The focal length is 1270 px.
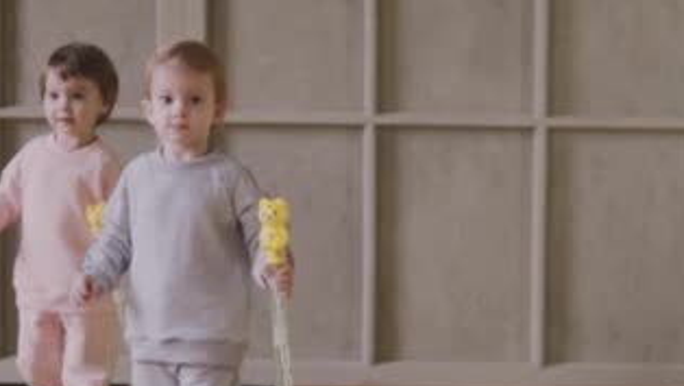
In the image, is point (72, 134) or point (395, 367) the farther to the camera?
point (395, 367)

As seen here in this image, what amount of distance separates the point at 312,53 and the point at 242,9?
236 millimetres

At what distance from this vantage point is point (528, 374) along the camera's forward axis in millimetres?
3689

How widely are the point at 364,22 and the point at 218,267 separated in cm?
143

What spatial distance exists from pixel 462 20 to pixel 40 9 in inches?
48.0

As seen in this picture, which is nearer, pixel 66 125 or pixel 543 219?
pixel 66 125

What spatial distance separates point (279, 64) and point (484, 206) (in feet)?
2.36

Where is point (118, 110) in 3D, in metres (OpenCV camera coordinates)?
(-0.64, -0.24, 3.62)

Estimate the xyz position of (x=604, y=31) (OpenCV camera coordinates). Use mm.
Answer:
(754, -464, 3674)

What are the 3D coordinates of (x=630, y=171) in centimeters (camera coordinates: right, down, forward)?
(83, -6, 369)

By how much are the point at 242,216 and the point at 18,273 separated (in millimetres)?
847

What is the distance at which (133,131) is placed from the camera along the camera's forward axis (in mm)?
3659

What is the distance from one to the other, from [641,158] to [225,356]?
5.81 feet

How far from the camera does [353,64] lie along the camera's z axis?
366cm

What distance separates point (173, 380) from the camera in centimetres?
240

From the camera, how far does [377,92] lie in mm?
3656

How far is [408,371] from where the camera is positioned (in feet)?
12.1

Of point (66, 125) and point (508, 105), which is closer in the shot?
point (66, 125)

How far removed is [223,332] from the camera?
2.35 m

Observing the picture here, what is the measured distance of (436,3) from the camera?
12.0 feet

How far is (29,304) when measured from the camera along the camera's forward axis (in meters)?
2.95
